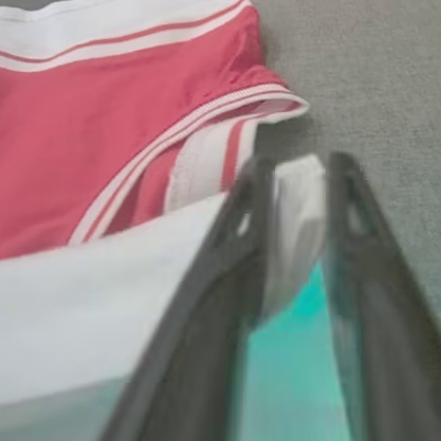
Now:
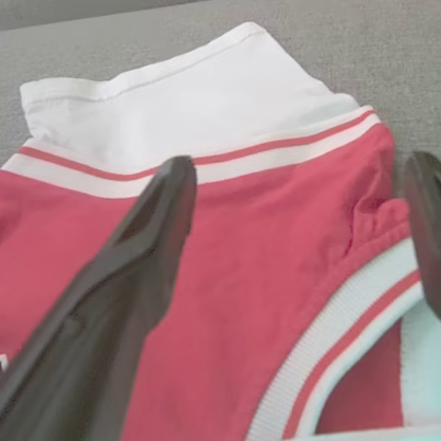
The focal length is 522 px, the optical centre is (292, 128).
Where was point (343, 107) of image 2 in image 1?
moved
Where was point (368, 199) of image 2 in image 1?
moved
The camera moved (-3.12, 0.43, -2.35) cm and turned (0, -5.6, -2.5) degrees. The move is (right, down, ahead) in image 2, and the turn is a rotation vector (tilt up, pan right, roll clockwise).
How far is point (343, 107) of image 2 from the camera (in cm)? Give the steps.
Same point in image 1: it moved, so can't triangulate
Depth by eye ≈ 21.0 cm
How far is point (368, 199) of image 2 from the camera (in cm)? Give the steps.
Same point in image 1: it moved, so can't triangulate
Depth by eye ≈ 17.1 cm
